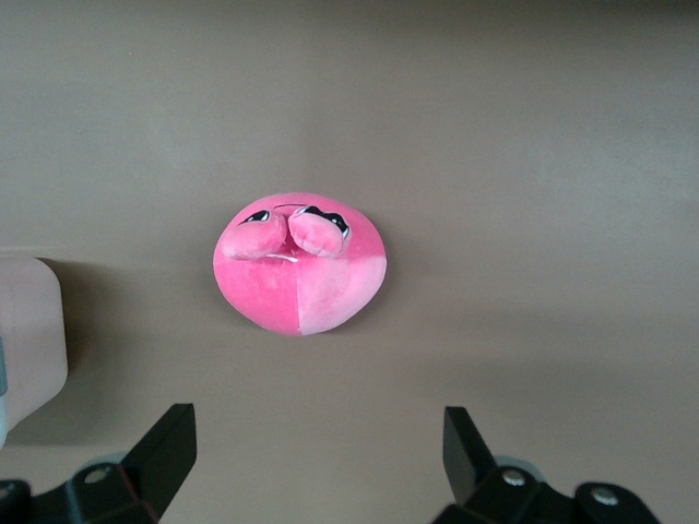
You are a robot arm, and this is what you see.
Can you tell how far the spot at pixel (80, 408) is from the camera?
569mm.
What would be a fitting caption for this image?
A pink plush face waits in front of a robot gripper.
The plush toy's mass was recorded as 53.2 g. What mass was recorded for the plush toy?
The recorded mass of the plush toy is 53.2 g.
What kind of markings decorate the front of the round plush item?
It has a cartoon face with black-and-white eyes and puffy cheeks.
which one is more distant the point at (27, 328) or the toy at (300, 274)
The point at (27, 328).
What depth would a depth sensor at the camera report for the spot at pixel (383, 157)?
521mm.
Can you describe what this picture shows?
A round pink plush toy with a cartoon face sits on a plain grey surface, with two black gripper fingers at the bottom and part of a pale rounded object at the left edge.
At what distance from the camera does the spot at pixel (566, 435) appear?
555mm.
